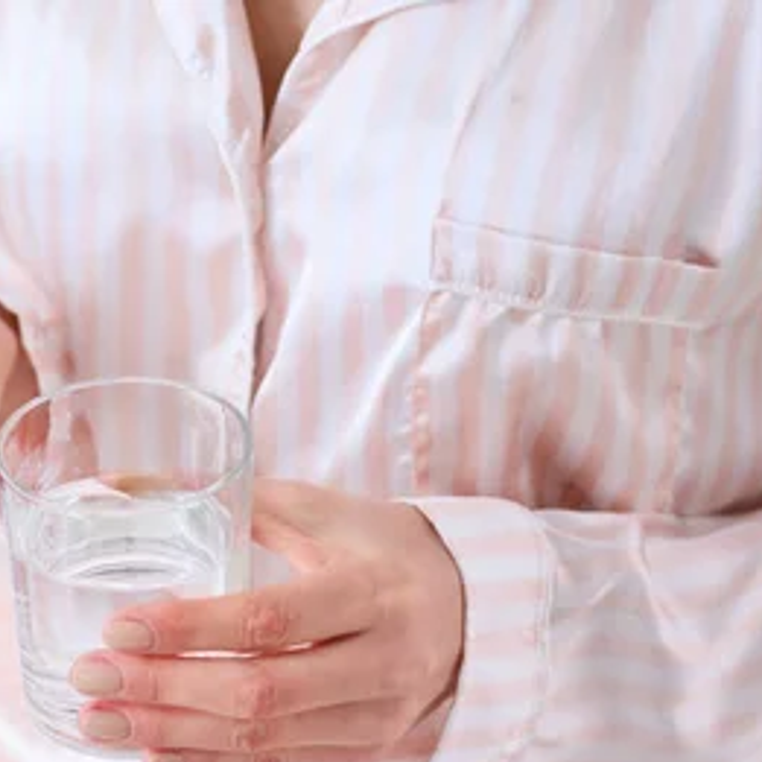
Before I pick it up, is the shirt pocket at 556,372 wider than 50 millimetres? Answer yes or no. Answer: yes
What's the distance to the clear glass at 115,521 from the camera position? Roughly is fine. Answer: ~115 centimetres
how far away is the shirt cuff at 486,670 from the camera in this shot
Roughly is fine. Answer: ~115 centimetres
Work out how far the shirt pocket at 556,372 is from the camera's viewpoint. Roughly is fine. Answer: ~119 centimetres
